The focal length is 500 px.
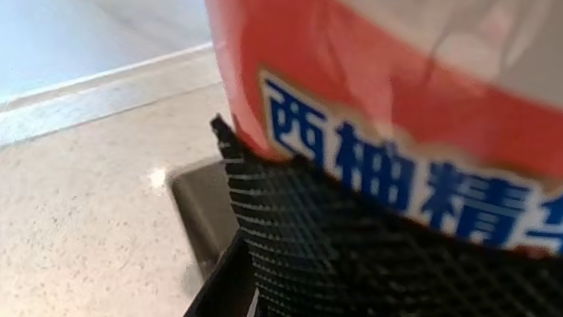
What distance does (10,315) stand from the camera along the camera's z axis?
0.453m

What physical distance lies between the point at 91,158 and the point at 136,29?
0.142 m

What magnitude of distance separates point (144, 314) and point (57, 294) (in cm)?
8.0

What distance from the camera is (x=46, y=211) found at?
51.5 centimetres

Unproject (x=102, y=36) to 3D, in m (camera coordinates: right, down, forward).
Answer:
(-0.165, -0.113, 0.510)

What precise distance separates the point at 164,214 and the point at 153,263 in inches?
2.06

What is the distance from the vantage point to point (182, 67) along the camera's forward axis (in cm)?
56.7

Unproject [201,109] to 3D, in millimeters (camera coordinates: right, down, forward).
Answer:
(-88, -54, 593)

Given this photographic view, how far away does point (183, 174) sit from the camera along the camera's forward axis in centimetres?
54.0

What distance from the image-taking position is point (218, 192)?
53.0cm

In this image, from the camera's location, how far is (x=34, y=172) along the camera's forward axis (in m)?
0.543

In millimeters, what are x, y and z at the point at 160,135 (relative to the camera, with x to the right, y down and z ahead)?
(-129, -23, 570)

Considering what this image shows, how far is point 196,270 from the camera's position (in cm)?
47.2

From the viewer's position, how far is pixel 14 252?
489 mm

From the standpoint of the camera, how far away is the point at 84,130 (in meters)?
0.575

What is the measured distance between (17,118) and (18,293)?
0.594ft

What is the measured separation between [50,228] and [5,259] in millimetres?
45

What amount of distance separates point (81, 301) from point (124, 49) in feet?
0.803
